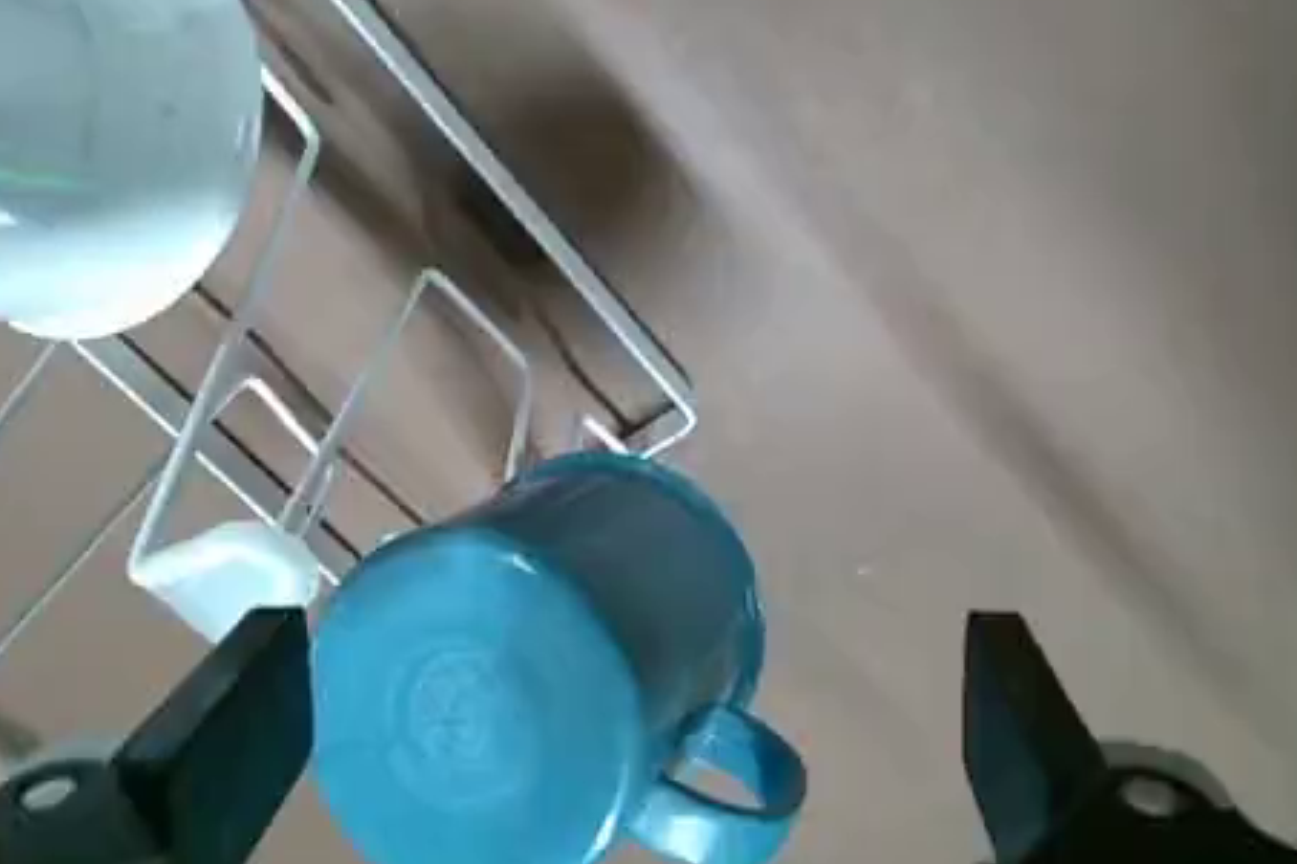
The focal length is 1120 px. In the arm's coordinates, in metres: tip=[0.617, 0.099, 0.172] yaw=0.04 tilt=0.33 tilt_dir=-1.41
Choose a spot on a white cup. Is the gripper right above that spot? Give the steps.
White cup: at (10, 67)
Going straight down, the gripper lands at: (655, 178)
Error right in the picture ~ -0.078 m
Error up in the picture ~ 0.076 m
Picture right, in the arm's axes = (cos(yaw), sin(yaw)) = (cos(0.04), sin(0.04)) = (0.999, 0.040)
Picture up, in the arm's axes = (-sin(yaw), cos(yaw)) = (-0.040, 0.999)
Move = error right * picture right + error up * picture up = -0.078 * (0.999, 0.040) + 0.076 * (-0.040, 0.999) = (-0.081, 0.073) m
Goal = tip + move = (0.617, 0.099) + (-0.081, 0.073) = (0.536, 0.172) m
Length of the move = sqrt((-0.081)**2 + 0.073**2) = 0.109 m
Lined up (within 0.02 m)? 0.109 >= 0.02, so no
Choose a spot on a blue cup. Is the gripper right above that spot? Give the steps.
Blue cup: at (540, 670)
Going straight down, the gripper lands at: (655, 178)
Error right in the picture ~ -0.018 m
Error up in the picture ~ -0.027 m
Picture right, in the arm's axes = (cos(yaw), sin(yaw)) = (cos(0.04), sin(0.04)) = (0.999, 0.040)
Picture up, in the arm's axes = (-sin(yaw), cos(yaw)) = (-0.040, 0.999)
Move = error right * picture right + error up * picture up = -0.018 * (0.999, 0.040) + (-0.027) * (-0.040, 0.999) = (-0.017, -0.028) m
Goal = tip + move = (0.617, 0.099) + (-0.017, -0.028) = (0.600, 0.071) m
Length of the move = sqrt((-0.017)**2 + (-0.028)**2) = 0.033 m
Lined up (within 0.02 m)? 0.033 >= 0.02, so no
